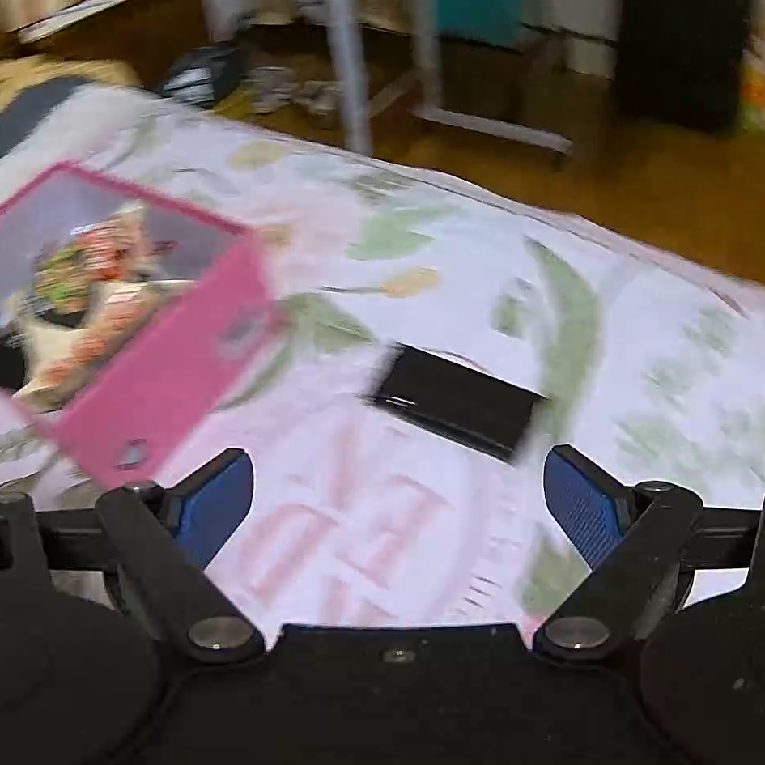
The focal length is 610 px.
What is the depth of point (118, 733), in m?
0.039
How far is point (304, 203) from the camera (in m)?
0.616
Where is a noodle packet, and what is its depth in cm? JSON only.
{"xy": [90, 279], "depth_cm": 40.4}
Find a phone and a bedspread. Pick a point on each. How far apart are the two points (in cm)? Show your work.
Phone: pixel (453, 400), depth: about 42.7 cm
Bedspread: pixel (688, 345), depth: about 44.5 cm
Difference across the image: about 19.6 cm
Depth difference = 44.5 - 42.7 = 1.8 cm
Straight-line distance = sqrt(difference across the image^2 + depth difference^2) = sqrt(19.6^2 + 1.8^2) = 19.7 cm
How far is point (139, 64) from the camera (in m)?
1.178
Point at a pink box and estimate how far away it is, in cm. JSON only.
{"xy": [162, 360], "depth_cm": 38.4}
